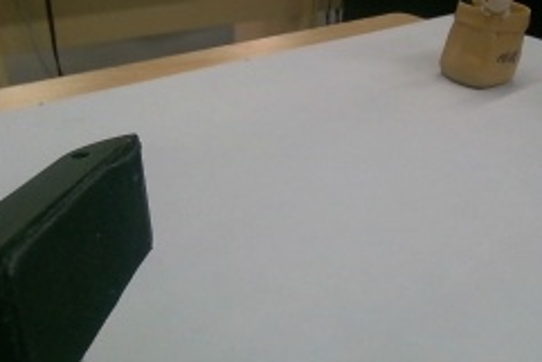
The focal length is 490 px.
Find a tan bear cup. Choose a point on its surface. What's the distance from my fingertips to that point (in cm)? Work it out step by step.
Where the fingertips would meet: at (380, 154), depth ≈ 11.2 cm
Tan bear cup: at (484, 39), depth ≈ 47.9 cm
Ahead = object depth − fingertip depth = 47.9 − 11.2 = 36.7 cm
Right of the fingertips ≈ 13.5 cm
Down from the fingertips ≈ -10.7 cm
Straight-line distance = √(ahead² + right² + down²) = √(36.7² + 13.5² + (-10.7)²) = 40.5 cm
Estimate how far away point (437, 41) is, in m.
0.632
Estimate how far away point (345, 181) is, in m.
0.332
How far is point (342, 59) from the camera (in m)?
0.546
